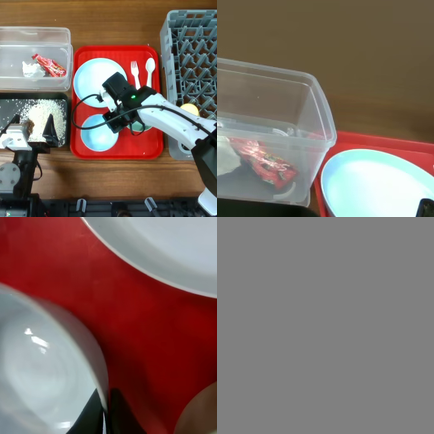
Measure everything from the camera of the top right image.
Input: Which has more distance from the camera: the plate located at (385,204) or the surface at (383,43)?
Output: surface at (383,43)
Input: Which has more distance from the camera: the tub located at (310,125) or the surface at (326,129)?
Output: tub located at (310,125)
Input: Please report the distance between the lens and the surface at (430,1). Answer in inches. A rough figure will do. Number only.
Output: 24
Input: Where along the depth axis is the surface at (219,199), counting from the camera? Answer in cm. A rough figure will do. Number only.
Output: 24
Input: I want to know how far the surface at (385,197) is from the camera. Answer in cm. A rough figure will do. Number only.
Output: 37
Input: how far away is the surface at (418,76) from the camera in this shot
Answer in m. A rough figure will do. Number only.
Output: 0.68
